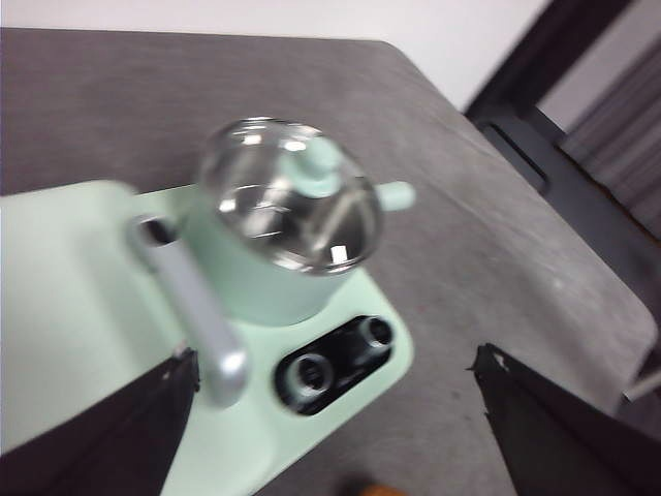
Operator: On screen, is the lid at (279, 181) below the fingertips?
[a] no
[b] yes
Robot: [a] no
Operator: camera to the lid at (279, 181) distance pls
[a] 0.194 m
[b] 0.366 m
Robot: [b] 0.366 m
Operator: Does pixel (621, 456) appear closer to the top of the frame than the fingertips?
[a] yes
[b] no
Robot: [b] no
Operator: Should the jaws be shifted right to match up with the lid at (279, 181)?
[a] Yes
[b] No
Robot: [b] No
